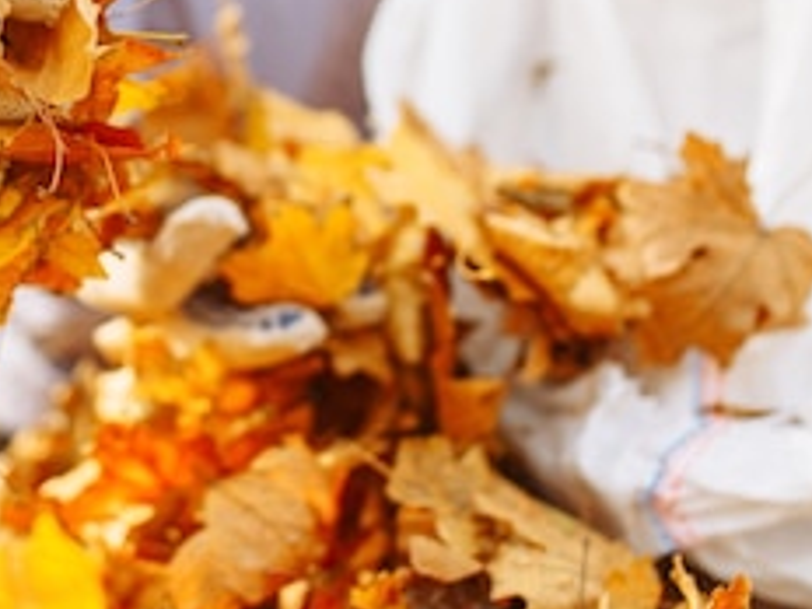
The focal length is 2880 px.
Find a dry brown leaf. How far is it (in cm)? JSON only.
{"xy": [708, 260], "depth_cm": 103.2}
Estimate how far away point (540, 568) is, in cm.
96.4
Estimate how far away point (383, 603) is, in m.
0.979
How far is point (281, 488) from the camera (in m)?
1.027
